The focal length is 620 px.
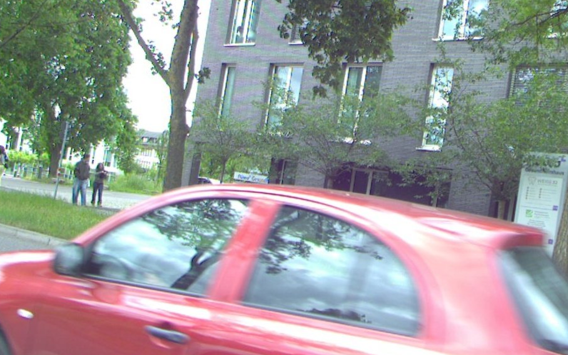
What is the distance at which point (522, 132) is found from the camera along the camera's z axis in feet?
45.7

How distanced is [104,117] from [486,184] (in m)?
26.1

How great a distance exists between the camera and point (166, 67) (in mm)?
12263

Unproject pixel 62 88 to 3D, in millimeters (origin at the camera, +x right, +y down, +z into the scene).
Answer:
(-11904, -4612, 34712)

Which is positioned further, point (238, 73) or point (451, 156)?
point (238, 73)

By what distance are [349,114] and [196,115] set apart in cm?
644

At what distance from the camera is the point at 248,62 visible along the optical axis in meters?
25.2

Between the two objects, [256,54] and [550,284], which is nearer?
[550,284]

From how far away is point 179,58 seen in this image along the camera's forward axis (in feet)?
39.5

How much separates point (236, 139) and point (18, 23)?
728 centimetres

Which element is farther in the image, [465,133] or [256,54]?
[256,54]

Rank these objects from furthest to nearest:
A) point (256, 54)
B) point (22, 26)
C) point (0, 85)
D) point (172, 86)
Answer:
point (0, 85), point (256, 54), point (22, 26), point (172, 86)

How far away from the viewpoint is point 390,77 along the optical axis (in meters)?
20.7

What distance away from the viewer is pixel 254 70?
24854mm

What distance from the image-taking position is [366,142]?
69.4 ft

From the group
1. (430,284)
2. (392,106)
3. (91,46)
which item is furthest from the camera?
(91,46)

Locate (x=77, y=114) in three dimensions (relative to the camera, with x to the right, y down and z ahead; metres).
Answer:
(-11.50, -3.36, 35.89)

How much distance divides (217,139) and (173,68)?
29.3ft

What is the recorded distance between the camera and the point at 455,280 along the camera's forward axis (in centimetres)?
299

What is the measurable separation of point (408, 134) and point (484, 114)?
263cm

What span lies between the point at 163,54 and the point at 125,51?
26.6m

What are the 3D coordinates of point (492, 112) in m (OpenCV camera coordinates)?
(5.42, -1.62, 15.67)

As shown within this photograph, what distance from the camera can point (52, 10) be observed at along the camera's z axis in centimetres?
1756
